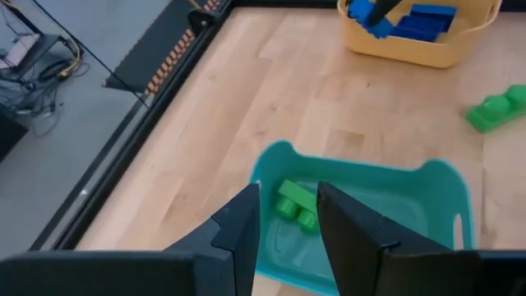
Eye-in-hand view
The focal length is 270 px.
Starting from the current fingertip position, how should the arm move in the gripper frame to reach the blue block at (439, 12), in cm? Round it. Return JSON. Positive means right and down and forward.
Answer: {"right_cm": 25, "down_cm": -12, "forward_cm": 35}
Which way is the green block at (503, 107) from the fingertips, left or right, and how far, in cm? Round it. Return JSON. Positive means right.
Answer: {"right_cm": 27}
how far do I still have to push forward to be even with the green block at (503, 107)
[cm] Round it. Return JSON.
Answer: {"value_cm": 21}
